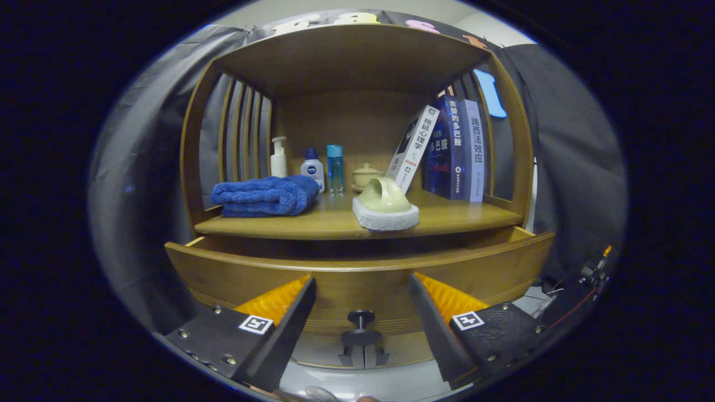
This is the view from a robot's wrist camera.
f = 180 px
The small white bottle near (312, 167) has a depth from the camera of 481 millimeters.
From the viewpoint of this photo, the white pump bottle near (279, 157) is 470 millimeters away.
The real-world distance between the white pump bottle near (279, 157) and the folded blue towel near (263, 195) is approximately 258 millimeters.
